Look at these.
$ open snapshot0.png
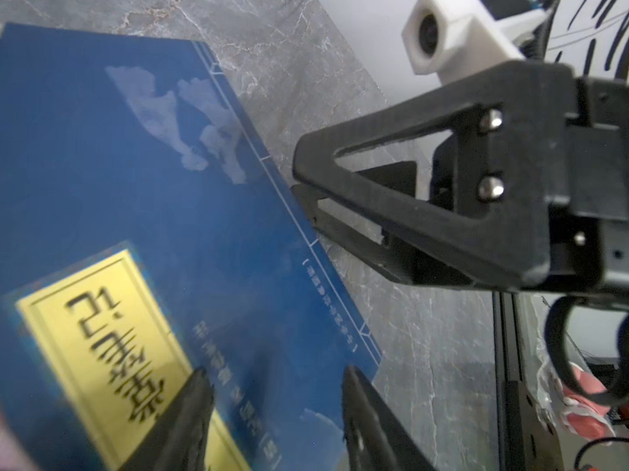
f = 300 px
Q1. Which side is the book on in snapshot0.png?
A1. left

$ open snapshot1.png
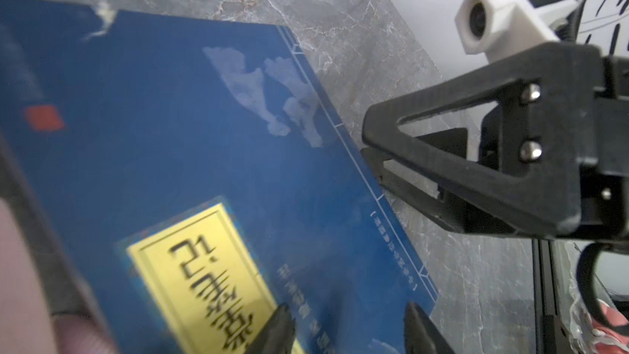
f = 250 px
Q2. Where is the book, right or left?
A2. left

